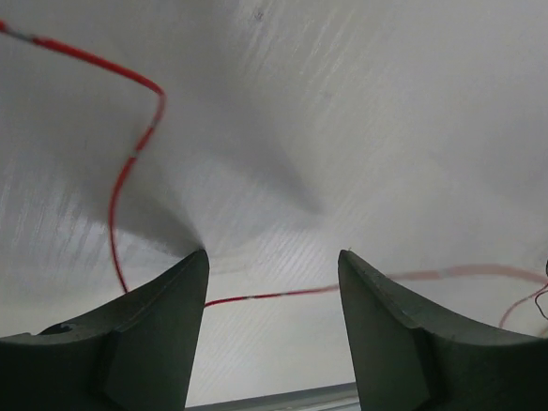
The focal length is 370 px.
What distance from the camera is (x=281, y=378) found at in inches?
10.35

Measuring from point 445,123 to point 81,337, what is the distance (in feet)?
0.47

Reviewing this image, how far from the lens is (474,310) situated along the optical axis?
32.2cm

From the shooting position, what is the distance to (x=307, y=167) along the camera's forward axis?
0.14 meters

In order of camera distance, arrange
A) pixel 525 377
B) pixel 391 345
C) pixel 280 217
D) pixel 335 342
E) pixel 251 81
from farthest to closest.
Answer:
pixel 335 342, pixel 280 217, pixel 251 81, pixel 391 345, pixel 525 377

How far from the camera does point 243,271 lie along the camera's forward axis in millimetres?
162

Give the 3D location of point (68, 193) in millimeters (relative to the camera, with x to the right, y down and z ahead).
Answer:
(-61, -3, 106)

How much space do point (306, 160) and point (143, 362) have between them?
85mm

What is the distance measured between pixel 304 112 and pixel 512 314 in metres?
0.39

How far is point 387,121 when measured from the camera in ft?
0.44

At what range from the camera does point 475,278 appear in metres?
0.27

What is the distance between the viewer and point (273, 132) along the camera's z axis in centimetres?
11.9

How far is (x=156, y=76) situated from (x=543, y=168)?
0.681 ft

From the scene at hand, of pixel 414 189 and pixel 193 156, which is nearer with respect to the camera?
pixel 193 156

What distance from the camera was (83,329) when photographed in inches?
2.69

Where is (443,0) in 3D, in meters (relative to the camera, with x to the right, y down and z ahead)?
(0.051, -0.061, 0.111)

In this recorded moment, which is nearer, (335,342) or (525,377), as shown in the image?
(525,377)

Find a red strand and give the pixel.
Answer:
[123, 173]
